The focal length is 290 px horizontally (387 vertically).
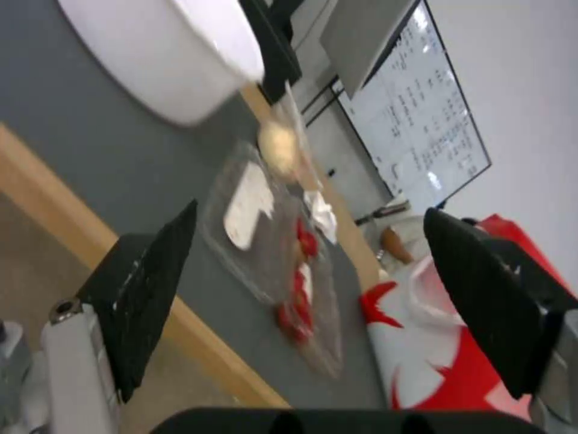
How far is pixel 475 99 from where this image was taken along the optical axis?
2.759m

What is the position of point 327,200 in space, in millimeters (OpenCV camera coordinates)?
(103, -38, 775)

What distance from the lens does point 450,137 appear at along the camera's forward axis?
9.719 ft

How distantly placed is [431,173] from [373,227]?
123.9 centimetres

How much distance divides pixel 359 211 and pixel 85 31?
3.542 m

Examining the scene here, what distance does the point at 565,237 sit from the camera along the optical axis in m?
3.074

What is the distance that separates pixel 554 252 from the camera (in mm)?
3164

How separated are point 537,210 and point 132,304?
4014mm

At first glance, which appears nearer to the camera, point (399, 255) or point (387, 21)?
point (387, 21)

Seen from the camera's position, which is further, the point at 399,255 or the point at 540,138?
the point at 540,138

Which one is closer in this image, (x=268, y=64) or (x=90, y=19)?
(x=90, y=19)

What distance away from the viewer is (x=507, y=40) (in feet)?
8.407

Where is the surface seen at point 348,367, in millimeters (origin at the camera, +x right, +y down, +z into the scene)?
(89, 163, 431)

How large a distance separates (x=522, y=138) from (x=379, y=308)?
10.448 ft

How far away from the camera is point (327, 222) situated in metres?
0.590

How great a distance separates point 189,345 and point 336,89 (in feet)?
9.344

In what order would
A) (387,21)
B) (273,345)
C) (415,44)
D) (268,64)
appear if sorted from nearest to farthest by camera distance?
(273,345)
(268,64)
(387,21)
(415,44)

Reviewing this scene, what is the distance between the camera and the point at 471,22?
2545mm

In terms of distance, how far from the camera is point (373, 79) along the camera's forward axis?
9.281 feet

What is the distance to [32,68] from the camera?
19.9 centimetres

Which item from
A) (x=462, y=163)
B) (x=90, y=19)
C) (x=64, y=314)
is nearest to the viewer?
(x=64, y=314)

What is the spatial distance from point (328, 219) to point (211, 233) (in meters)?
0.339

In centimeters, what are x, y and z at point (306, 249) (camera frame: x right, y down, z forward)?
(2.7, 3.3, 43.9)
